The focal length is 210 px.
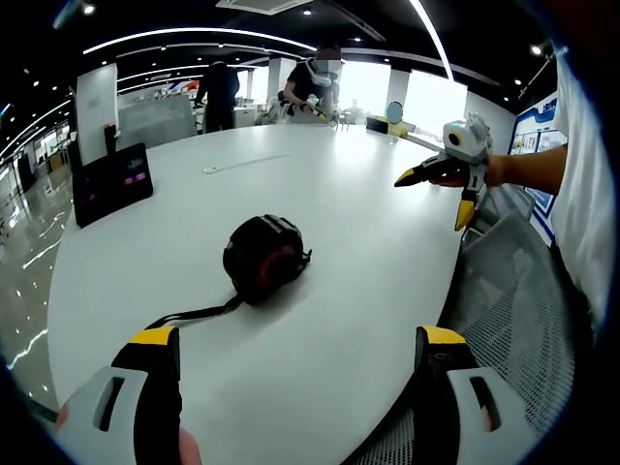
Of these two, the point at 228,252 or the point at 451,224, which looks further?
the point at 451,224

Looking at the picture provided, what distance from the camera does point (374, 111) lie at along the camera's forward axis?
4469 millimetres

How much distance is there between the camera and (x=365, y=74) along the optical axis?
4028 mm

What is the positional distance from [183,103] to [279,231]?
1.25 m

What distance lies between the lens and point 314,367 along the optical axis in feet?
0.57

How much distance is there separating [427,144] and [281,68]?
476.6cm

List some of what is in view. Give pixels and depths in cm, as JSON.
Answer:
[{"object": "tape measure", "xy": [265, 258], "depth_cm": 18.4}]

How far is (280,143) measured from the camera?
80.9 cm

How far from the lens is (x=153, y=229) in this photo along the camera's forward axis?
0.30 meters

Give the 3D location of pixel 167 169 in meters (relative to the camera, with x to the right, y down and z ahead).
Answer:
(-0.445, -0.214, 0.531)

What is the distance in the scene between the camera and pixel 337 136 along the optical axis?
1.12 meters

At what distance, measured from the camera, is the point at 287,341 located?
0.635 ft

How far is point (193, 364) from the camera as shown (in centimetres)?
15.3

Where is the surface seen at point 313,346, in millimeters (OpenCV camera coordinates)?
(9, 116, 192)

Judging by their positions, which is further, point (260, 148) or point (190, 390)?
point (260, 148)

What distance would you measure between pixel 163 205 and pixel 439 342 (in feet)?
1.59

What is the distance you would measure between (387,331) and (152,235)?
0.39 m

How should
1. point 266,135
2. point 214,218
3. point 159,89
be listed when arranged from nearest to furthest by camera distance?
point 214,218
point 266,135
point 159,89
